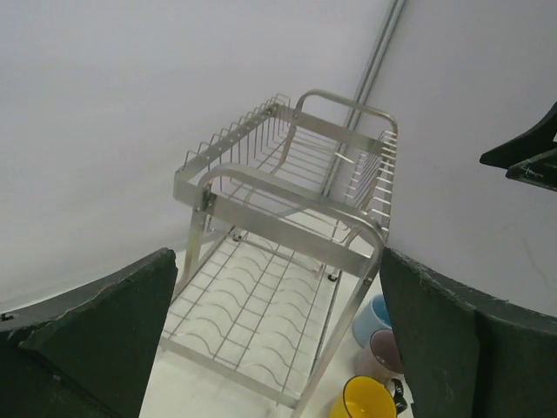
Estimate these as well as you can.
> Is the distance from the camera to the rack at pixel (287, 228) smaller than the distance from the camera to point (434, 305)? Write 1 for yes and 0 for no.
0
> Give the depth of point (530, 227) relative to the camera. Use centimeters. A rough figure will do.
From the viewpoint of this photo, point (530, 227) is 73 centimeters away.
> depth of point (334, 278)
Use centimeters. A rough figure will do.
Point (334, 278) sits 85 centimeters from the camera.
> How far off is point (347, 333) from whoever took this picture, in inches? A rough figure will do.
In this image, the depth of point (347, 333) is roughly 29 inches.
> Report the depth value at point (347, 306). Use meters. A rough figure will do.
Looking through the camera, point (347, 306) is about 0.37 meters away.
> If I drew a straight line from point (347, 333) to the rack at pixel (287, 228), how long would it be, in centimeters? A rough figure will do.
The distance separating point (347, 333) and the rack at pixel (287, 228) is roughly 46 centimeters.
